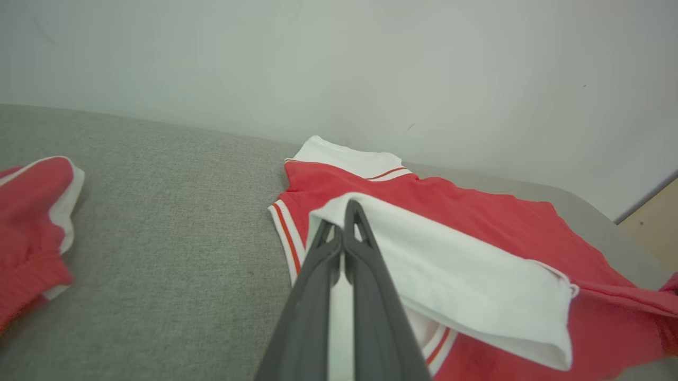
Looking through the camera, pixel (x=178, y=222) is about 6.8 inches away.
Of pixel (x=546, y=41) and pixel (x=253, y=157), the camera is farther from pixel (x=546, y=41).
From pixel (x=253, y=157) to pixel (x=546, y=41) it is 22.8 inches.
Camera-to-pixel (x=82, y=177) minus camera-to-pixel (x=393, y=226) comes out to 1.6 inches.
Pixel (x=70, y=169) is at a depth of 5.8 inches.
